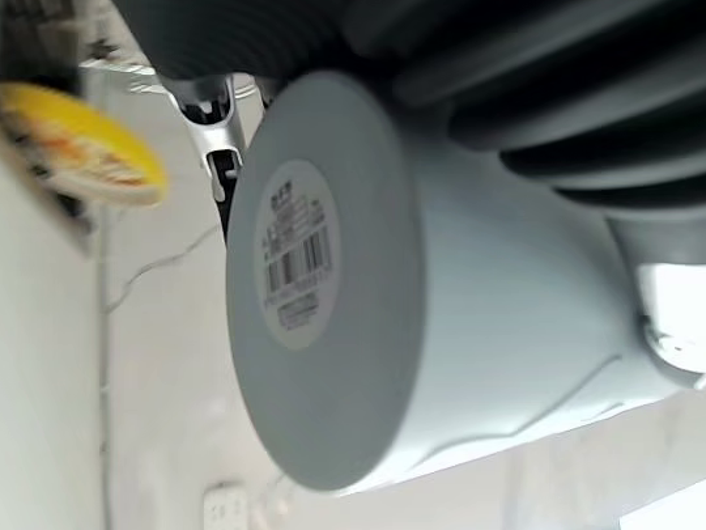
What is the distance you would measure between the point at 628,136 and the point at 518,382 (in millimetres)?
41

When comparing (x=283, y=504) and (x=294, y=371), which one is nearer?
(x=294, y=371)

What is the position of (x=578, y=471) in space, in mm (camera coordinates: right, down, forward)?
(513, 473, 895)

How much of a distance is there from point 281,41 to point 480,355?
0.201 ft

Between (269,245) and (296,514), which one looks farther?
(296,514)

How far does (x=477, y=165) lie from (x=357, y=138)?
2.0cm

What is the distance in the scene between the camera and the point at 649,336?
8.3 cm

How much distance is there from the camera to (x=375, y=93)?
0.211ft

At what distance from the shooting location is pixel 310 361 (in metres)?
0.08

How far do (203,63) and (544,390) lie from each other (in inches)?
3.46

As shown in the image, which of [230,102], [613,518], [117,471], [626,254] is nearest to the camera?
[626,254]

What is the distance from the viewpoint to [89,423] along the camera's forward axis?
52.9 centimetres

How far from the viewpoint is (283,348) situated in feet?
0.28

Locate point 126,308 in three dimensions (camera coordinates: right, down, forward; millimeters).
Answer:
(-373, 72, 666)

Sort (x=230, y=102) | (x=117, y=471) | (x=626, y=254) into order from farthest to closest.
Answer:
(x=117, y=471) > (x=230, y=102) > (x=626, y=254)

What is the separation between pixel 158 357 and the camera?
66.6cm

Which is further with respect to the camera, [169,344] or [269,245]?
[169,344]

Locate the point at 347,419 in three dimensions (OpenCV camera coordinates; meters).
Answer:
(-0.001, 0.027, 0.070)

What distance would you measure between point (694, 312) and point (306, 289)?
0.07 metres

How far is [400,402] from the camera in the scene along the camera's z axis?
6.1 centimetres

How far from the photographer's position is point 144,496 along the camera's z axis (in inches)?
24.30

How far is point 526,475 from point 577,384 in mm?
949

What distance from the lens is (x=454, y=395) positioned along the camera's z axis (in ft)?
0.21
